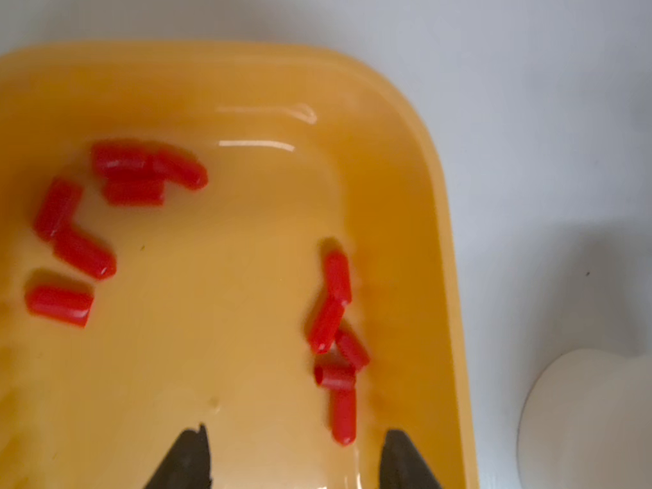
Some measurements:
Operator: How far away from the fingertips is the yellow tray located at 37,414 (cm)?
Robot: 12.2
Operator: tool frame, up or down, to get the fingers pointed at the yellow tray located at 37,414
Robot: down
